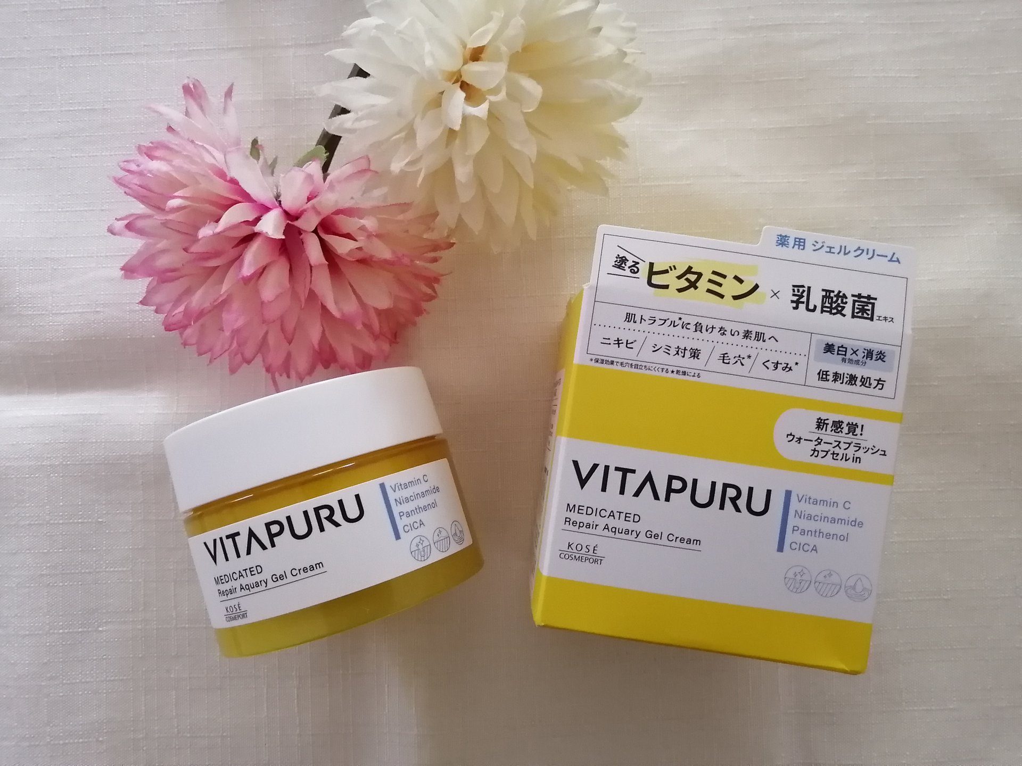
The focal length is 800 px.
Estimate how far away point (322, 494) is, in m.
0.185
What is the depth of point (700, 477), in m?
0.175
